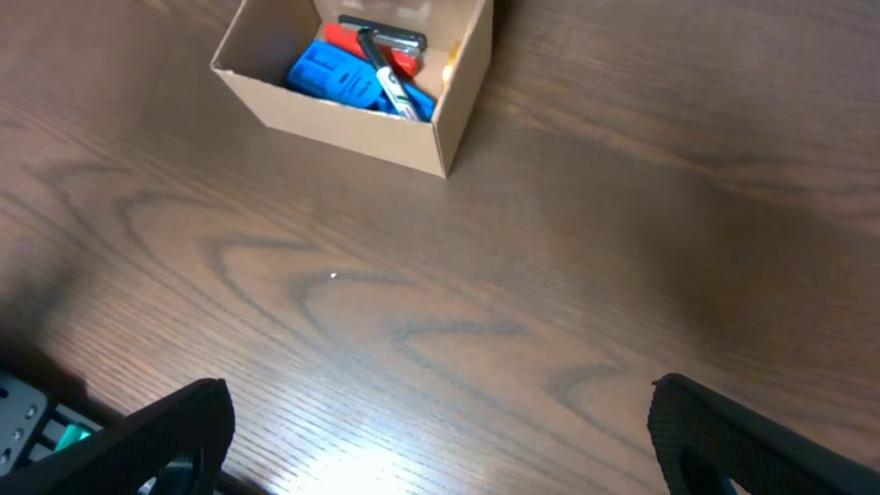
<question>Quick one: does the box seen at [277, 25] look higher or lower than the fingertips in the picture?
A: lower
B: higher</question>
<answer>B</answer>
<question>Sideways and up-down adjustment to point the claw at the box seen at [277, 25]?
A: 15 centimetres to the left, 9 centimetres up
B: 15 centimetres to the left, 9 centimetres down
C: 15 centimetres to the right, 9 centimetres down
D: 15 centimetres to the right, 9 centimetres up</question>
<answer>A</answer>
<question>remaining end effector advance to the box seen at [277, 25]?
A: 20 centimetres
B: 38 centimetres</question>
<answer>B</answer>
